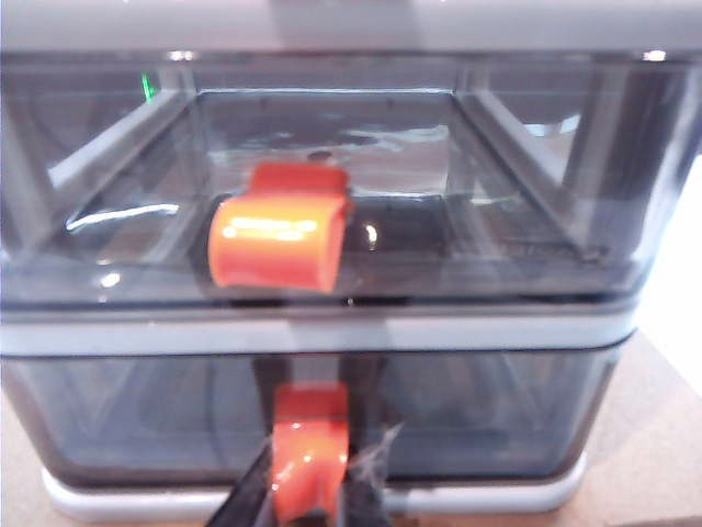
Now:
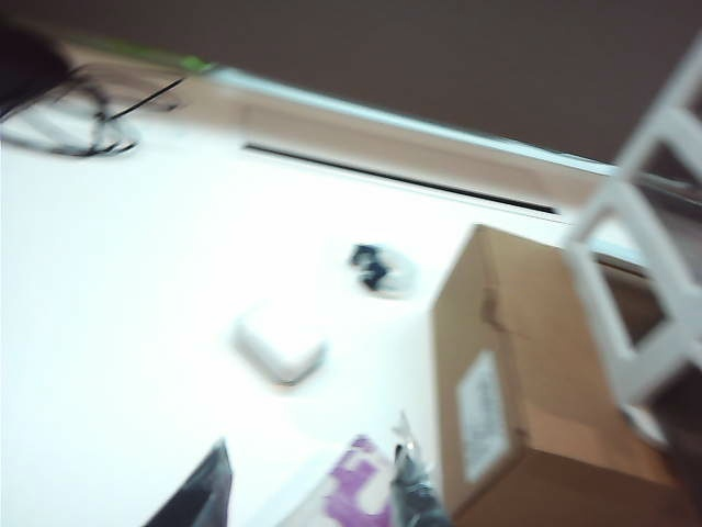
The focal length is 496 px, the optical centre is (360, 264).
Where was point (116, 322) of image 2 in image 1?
out of view
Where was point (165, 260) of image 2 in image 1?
out of view
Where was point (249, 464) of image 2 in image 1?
out of view
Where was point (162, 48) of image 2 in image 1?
out of view
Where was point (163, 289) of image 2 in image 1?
out of view
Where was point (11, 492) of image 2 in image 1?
out of view
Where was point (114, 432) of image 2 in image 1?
out of view
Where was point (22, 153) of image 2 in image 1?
out of view
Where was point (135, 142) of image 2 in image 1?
out of view
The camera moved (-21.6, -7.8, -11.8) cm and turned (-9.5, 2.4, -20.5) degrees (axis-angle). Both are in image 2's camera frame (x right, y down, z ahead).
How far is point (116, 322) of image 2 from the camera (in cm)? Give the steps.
Same point in image 1: out of view, so can't triangulate
Estimated depth ≈ 30.2 cm
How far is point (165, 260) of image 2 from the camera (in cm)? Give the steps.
Same point in image 1: out of view, so can't triangulate
Estimated depth ≈ 35.1 cm
